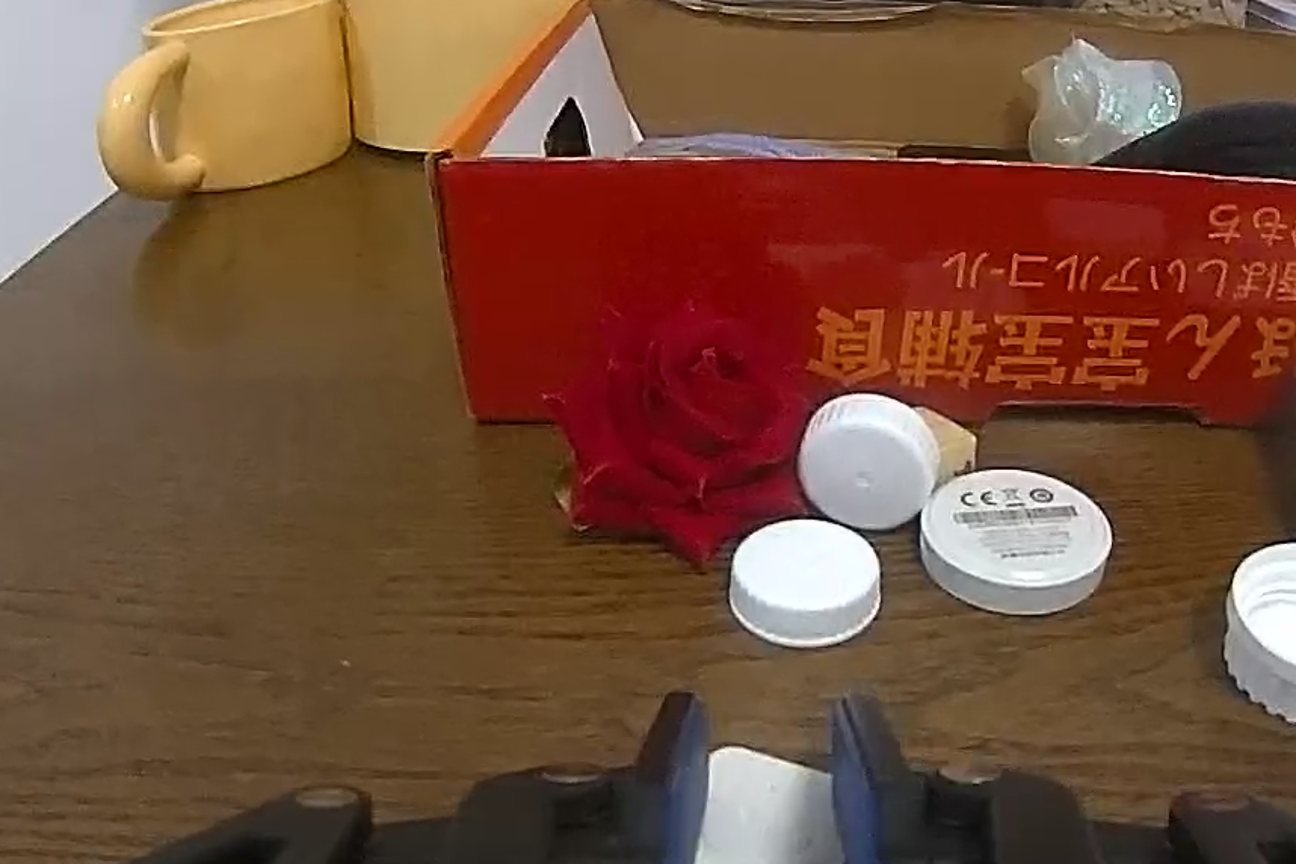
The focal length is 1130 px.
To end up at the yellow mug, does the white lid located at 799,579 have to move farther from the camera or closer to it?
Farther
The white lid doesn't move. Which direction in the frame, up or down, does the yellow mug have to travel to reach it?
Down
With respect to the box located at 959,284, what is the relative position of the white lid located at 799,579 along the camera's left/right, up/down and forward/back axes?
Left by 0.039 meters, down by 0.064 meters and back by 0.042 meters
